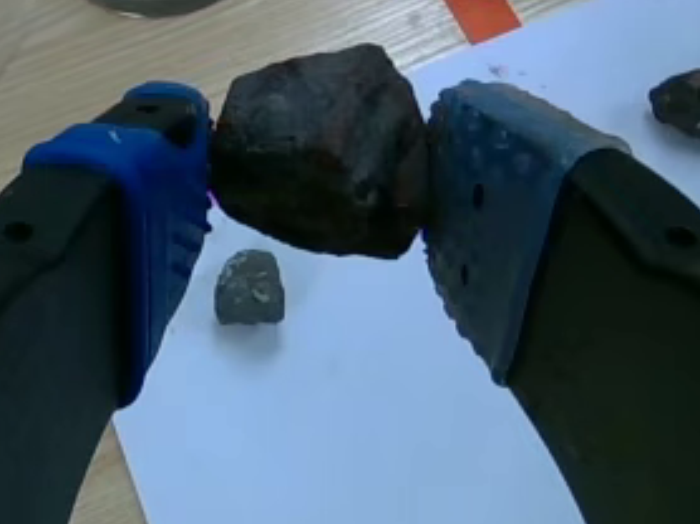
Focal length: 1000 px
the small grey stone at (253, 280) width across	1.9 centimetres
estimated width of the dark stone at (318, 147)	3.2 centimetres
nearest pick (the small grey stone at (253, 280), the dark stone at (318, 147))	the dark stone
